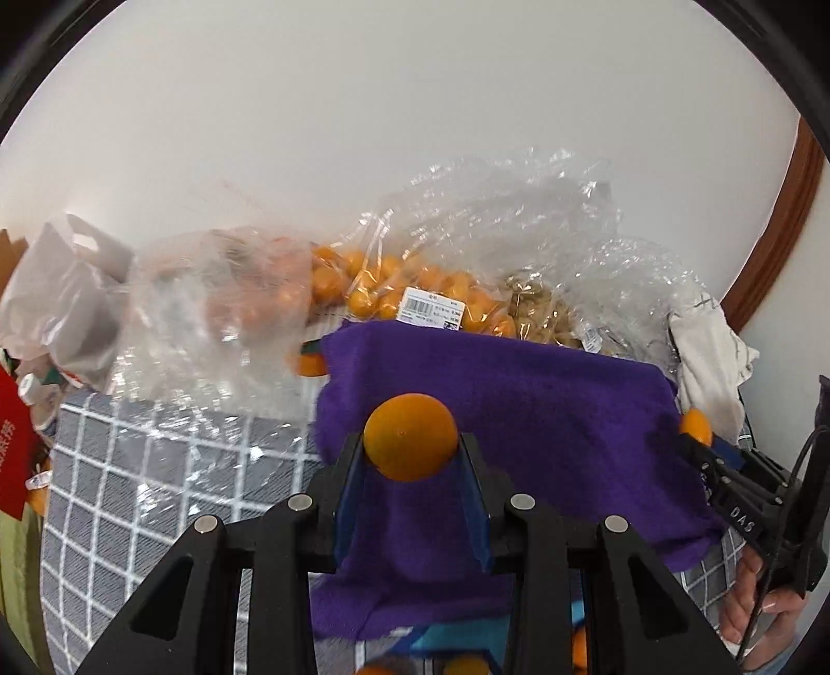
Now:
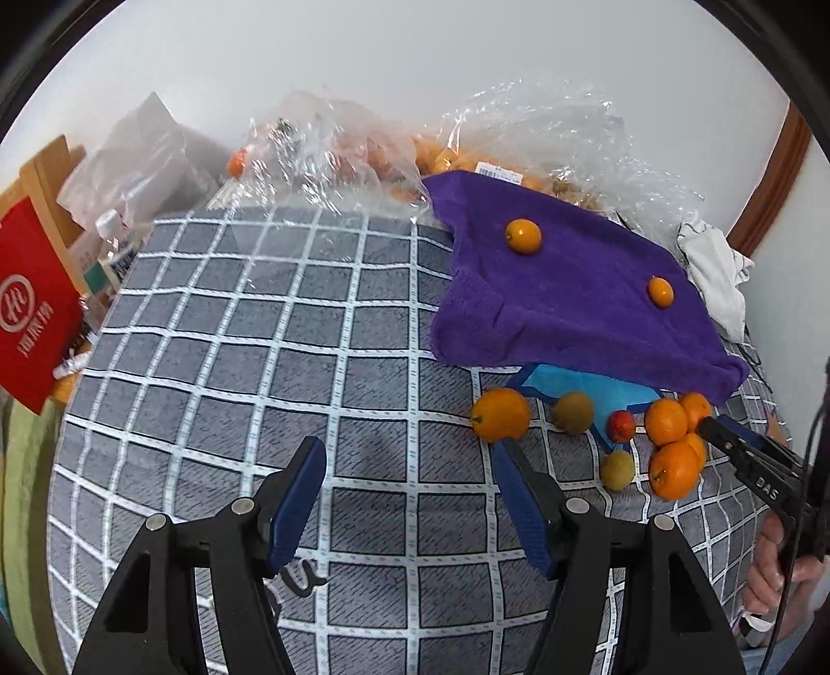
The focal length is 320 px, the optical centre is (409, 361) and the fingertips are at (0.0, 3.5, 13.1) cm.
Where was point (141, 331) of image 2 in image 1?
[72, 546]
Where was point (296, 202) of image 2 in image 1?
[174, 402]
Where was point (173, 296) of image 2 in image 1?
[88, 516]
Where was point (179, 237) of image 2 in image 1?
[82, 434]
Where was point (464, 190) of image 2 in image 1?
[367, 365]
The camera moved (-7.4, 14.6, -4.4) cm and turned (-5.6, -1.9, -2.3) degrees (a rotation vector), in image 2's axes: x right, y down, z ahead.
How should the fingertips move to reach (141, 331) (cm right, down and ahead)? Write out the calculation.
Match in image 1: (72, 546)
Lens distortion: too large to triangulate
Estimated depth ≈ 17.0 cm
Right of the camera ≈ -19.4 cm
Down from the camera ≈ -2.2 cm
Offset = (right, down, depth) − fingertips = (-19.4, -2.2, 17.0) − (0.0, 3.5, 13.1) = (-19.4, -5.7, 3.9) cm
Is that point where the fingertips would close? no
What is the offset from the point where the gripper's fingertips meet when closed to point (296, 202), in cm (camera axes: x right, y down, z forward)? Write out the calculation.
Match in image 1: (174, 402)
Lens distortion: too large to triangulate
Estimated depth ≈ 24.5 cm
Right of the camera ≈ -10.0 cm
Down from the camera ≈ -14.0 cm
Offset = (right, down, depth) − fingertips = (-10.0, -14.0, 24.5) − (0.0, 3.5, 13.1) = (-10.0, -17.5, 11.4) cm
Is that point where the fingertips would close? no
